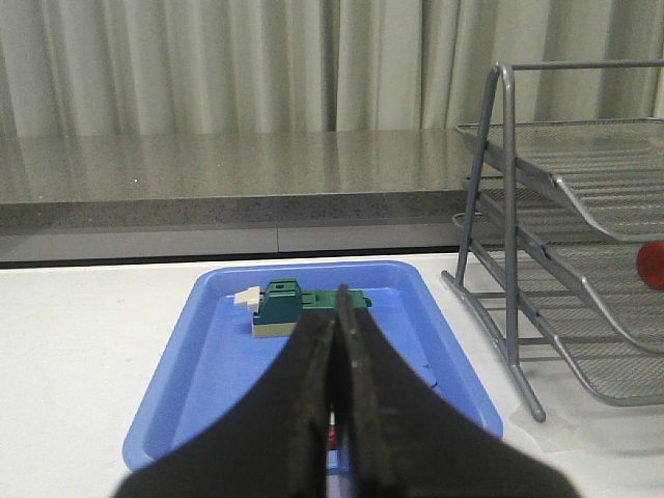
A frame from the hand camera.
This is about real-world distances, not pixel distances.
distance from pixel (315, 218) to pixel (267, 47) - 62.1 centimeters
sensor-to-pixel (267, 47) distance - 117.7 centimeters
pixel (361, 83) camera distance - 121.8 centimeters
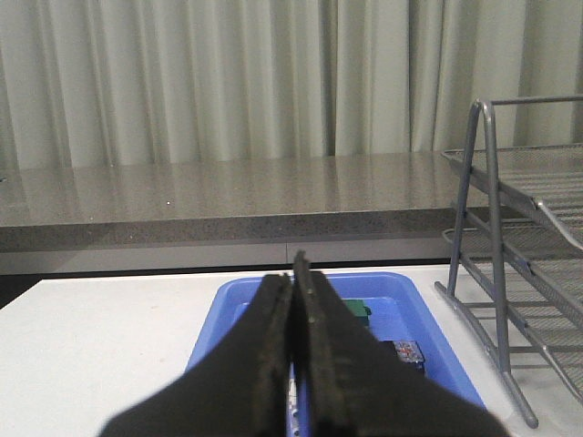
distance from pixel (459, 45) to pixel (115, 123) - 96.1 centimeters
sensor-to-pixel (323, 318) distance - 8.9 centimeters
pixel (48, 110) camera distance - 127.2 centimeters
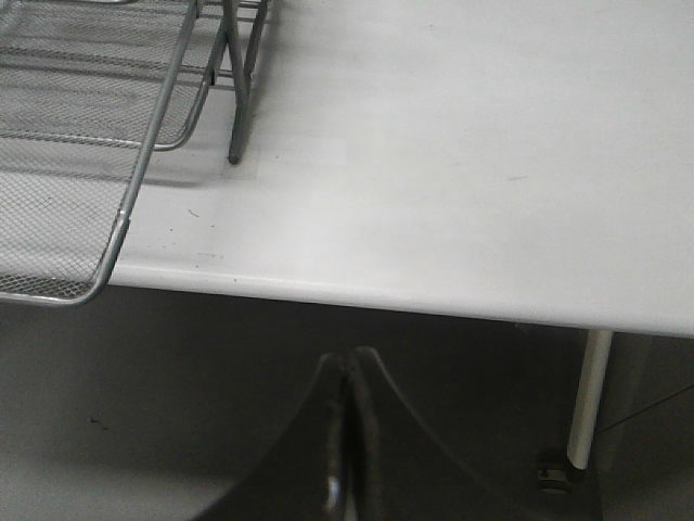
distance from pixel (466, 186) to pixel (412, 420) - 39.2 centimeters
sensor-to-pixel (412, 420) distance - 8.3 centimeters
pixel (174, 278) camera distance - 40.9 centimeters
